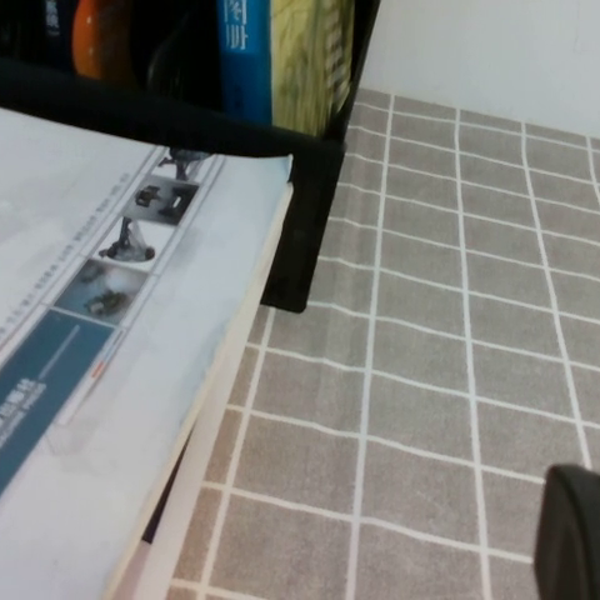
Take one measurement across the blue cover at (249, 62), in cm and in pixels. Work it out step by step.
Physical size ≈ 2.3 cm
Opposite edges: (221, 62), (270, 62)
Size in the image = 270 − 221 = 49 px
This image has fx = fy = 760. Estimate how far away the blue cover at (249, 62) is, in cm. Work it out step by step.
Distance from the camera = focal length × physical size ÷ size in the image = 760 × 2.3 ÷ 49 = 35.7 cm
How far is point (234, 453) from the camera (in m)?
0.298
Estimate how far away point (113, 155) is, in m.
0.295
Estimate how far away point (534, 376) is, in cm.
36.8
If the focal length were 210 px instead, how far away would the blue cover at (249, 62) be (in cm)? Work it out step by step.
Distance from the camera = focal length × physical size ÷ size in the image = 210 × 2.3 ÷ 49 = 9.9 cm
